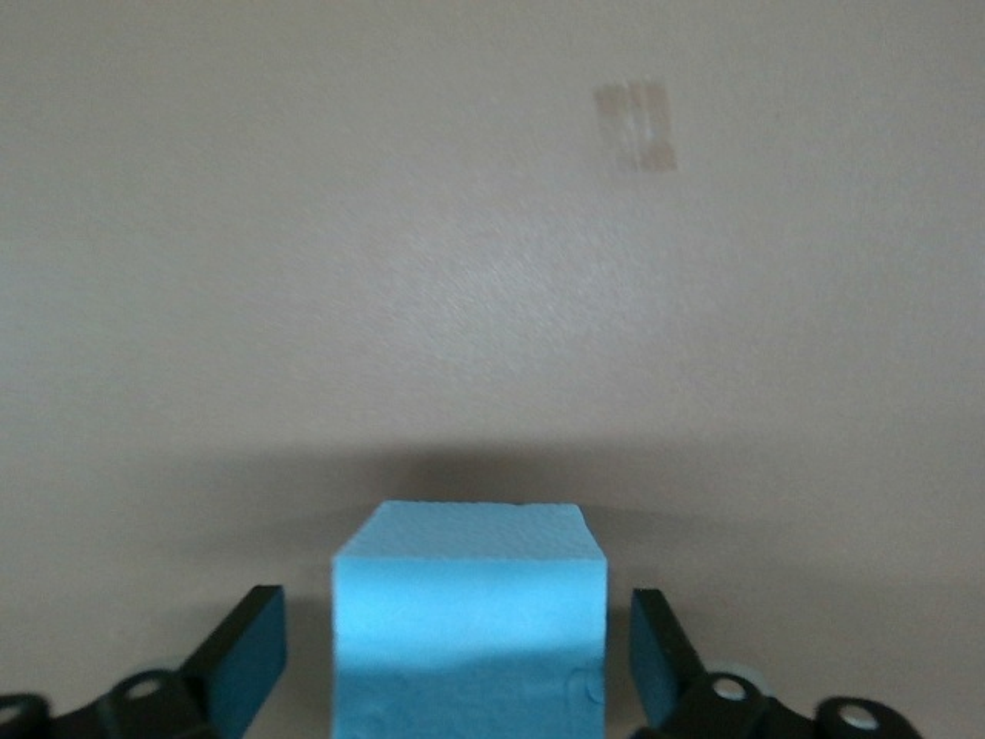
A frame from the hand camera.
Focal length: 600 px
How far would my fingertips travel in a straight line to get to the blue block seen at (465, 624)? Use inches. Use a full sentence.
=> Distance from the claw tips to the blue block seen at (465, 624) is estimated at 1.9 inches.
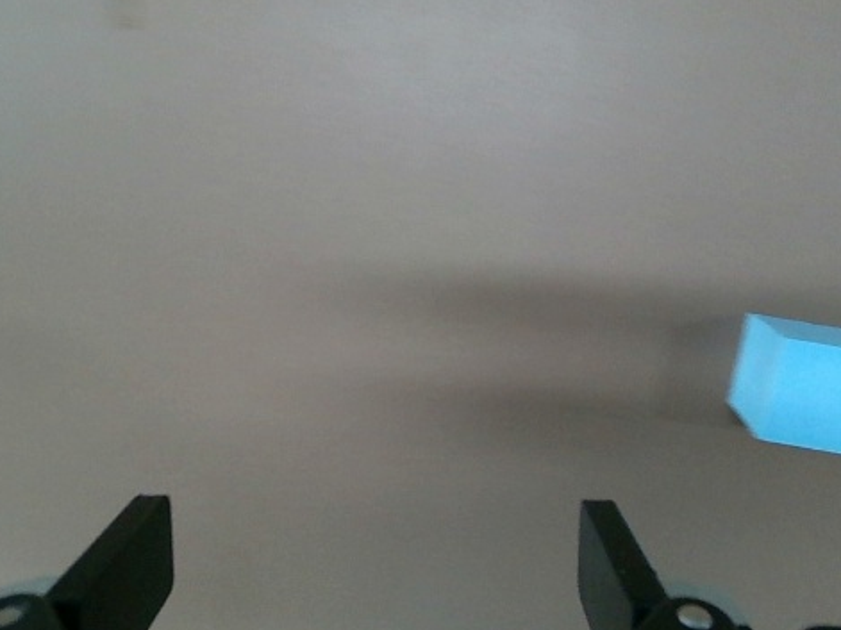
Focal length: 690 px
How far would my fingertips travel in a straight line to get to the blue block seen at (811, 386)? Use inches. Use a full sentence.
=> Distance from the claw tips to the blue block seen at (811, 386) is estimated at 11.8 inches.
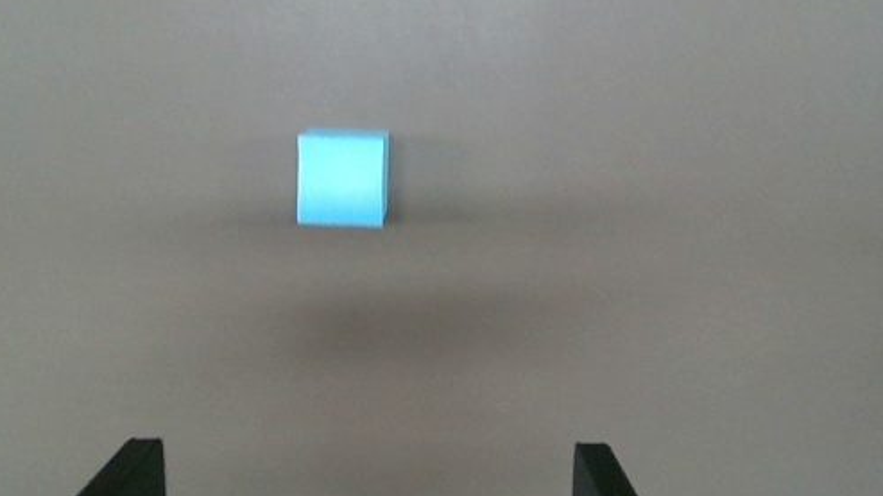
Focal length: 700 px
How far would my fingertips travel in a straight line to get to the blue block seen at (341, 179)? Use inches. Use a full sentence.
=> Distance from the claw tips to the blue block seen at (341, 179) is estimated at 12.5 inches.
